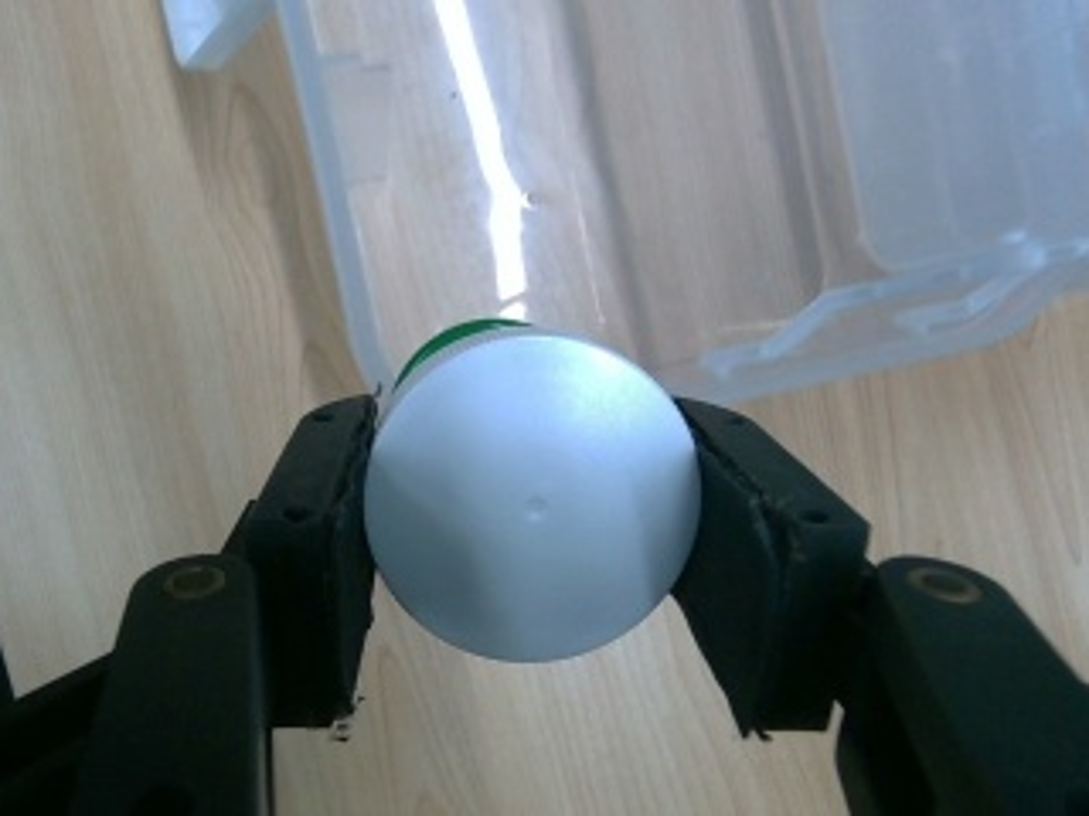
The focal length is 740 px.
- would the small round container at pixel (x=532, y=481) be more than 0.73 inches across
Return a boolean.
- true
